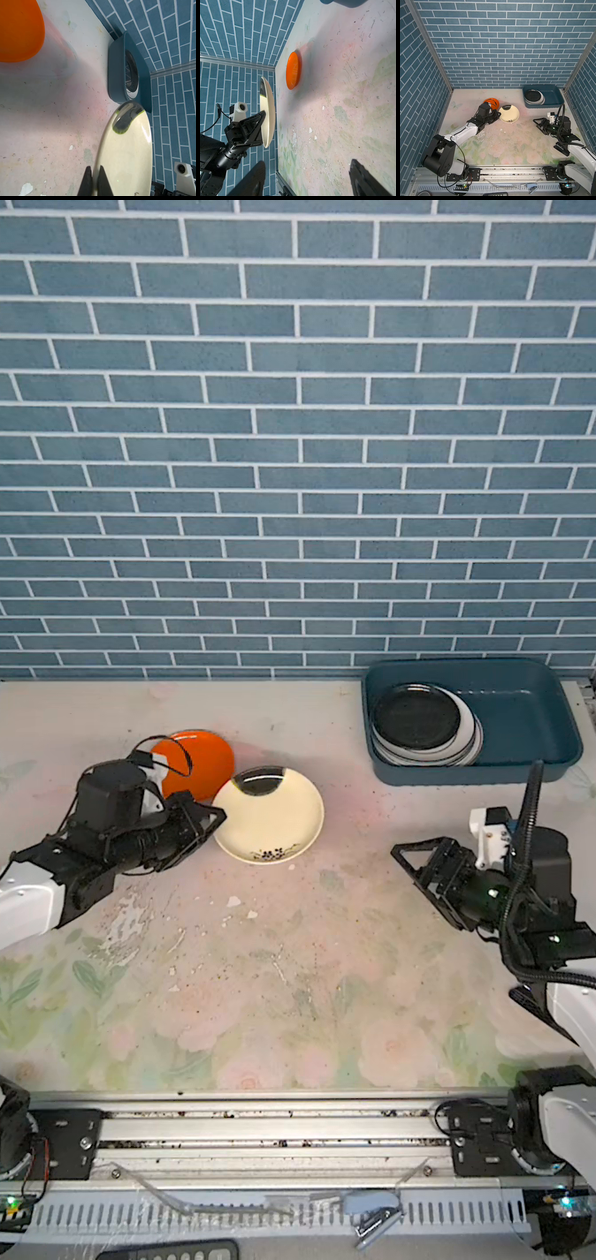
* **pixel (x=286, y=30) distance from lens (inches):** 23.7
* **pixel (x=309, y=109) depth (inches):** 14.6
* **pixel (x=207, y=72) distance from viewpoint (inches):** 30.0
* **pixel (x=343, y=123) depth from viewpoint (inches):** 9.2
